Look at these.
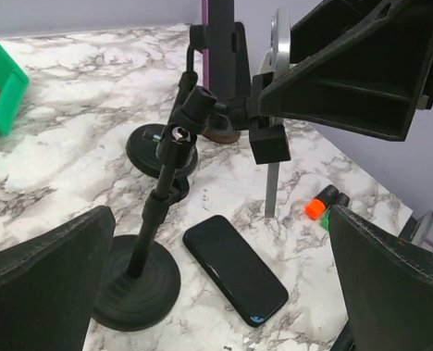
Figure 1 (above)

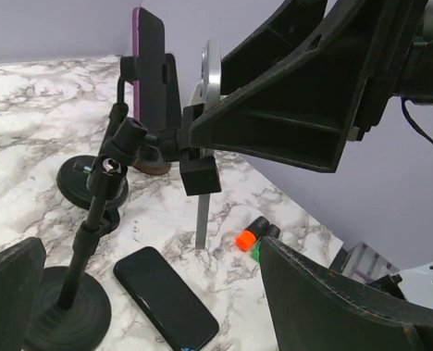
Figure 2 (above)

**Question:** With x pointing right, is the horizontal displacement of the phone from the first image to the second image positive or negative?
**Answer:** negative

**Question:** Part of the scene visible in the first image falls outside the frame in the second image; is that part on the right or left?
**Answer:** left

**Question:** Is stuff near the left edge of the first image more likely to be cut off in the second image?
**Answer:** yes

